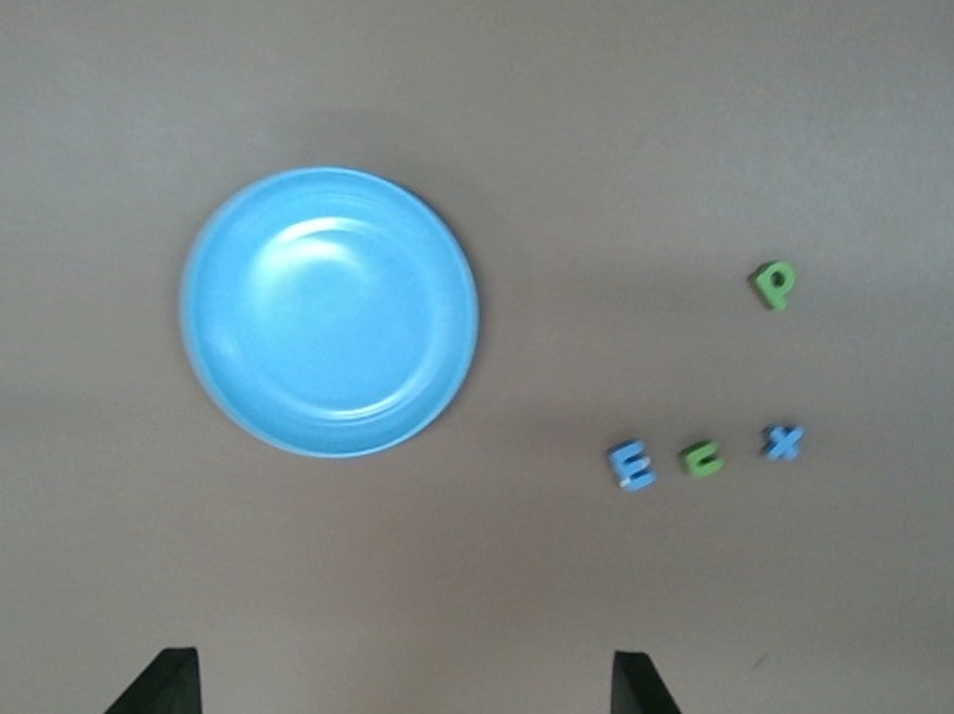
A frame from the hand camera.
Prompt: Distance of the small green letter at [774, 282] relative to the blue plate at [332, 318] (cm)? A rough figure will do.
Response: 32

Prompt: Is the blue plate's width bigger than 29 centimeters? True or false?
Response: False

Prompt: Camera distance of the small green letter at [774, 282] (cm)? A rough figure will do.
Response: 51

